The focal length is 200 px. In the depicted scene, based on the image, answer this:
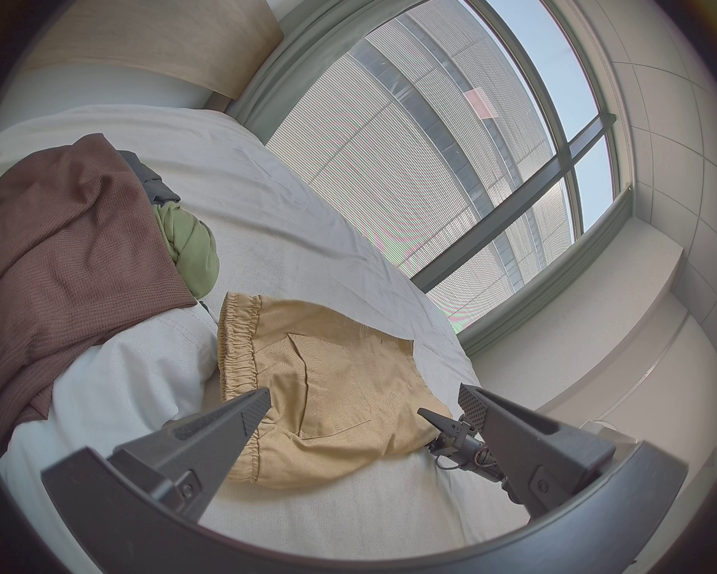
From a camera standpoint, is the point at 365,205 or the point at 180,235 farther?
the point at 365,205

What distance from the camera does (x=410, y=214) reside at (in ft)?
4.031

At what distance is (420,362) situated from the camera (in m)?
0.561

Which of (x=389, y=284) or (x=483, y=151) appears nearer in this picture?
(x=389, y=284)

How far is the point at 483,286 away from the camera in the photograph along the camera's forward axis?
4.986 ft

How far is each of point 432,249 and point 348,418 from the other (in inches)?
53.68

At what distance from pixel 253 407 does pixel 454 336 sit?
4.674 feet

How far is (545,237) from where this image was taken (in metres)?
1.313

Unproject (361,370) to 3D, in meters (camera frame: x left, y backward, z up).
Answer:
(-0.005, -0.327, -0.141)

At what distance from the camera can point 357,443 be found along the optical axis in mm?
191

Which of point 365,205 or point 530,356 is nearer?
point 365,205

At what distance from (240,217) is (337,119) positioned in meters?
0.928

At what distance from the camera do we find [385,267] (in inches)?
39.99

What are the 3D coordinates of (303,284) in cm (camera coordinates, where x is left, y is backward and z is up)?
(10.4, -37.7, 0.5)

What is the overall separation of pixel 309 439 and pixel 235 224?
1.162 feet

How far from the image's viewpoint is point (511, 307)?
151.8cm

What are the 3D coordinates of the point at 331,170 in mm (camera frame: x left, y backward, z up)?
(150, -1027, 645)

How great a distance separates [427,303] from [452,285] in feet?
1.193

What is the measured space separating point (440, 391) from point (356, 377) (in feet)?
1.232

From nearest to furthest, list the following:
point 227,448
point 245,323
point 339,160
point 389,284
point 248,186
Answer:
point 227,448 → point 245,323 → point 248,186 → point 389,284 → point 339,160

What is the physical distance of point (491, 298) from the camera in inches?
63.36

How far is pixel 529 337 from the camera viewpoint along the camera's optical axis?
153.6 centimetres

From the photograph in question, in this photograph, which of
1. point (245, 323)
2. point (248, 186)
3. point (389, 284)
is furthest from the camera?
point (389, 284)
